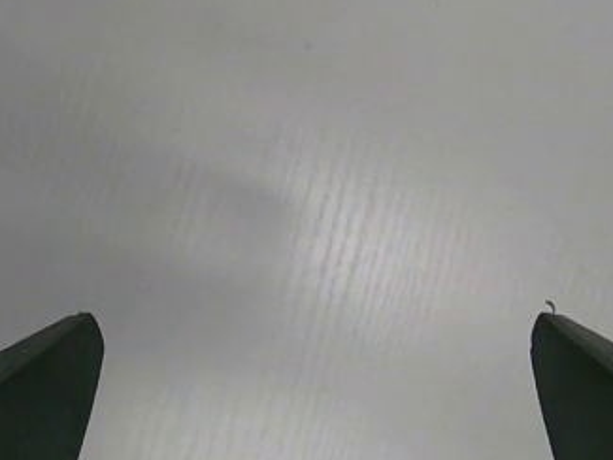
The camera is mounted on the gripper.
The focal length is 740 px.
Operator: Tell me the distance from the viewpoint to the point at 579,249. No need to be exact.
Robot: 28 cm
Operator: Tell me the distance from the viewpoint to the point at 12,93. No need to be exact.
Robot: 23 cm
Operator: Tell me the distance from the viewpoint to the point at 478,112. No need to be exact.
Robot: 27 cm
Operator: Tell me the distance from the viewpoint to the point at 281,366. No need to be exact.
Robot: 26 cm
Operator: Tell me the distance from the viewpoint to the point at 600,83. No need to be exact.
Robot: 28 cm
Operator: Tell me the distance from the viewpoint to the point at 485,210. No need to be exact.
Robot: 27 cm
